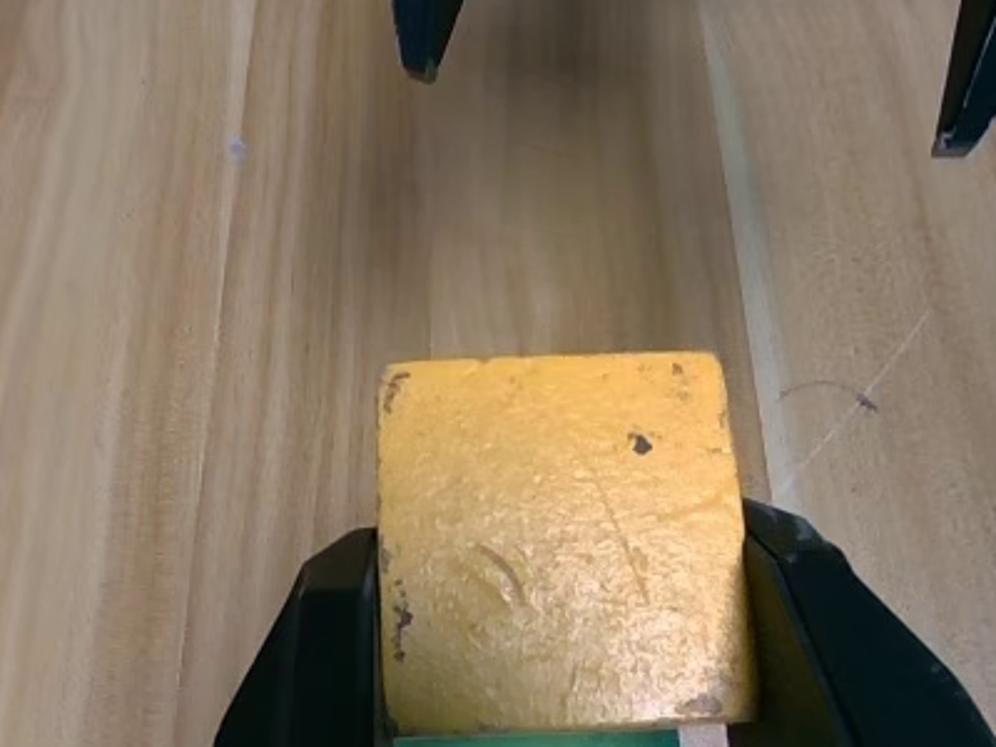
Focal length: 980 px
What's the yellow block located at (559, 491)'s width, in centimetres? The yellow block located at (559, 491) has a width of 3.7 cm.
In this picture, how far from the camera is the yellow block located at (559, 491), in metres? The depth of the yellow block located at (559, 491) is 0.102 m.
